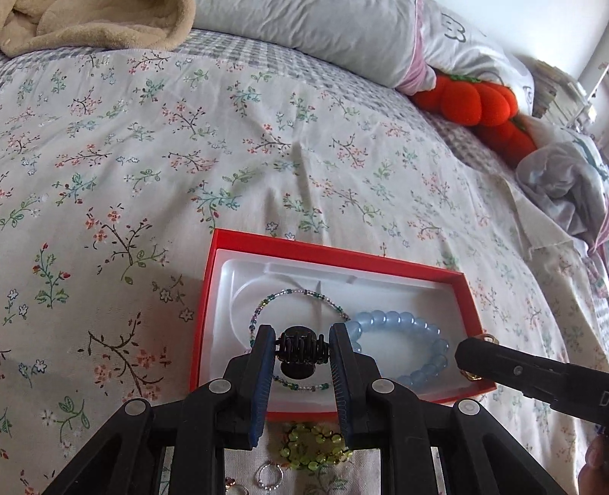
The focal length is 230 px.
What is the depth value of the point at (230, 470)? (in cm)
It's 12.0 centimetres away.
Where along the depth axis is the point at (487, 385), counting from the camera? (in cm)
I'd say 13.9 centimetres.
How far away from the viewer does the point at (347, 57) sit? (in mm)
It's roughly 535 millimetres from the lens.
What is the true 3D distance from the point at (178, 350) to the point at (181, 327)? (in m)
My estimate is 0.015 metres.
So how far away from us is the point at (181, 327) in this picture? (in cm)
Roughly 15.9 centimetres.
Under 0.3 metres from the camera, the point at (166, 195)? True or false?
True.
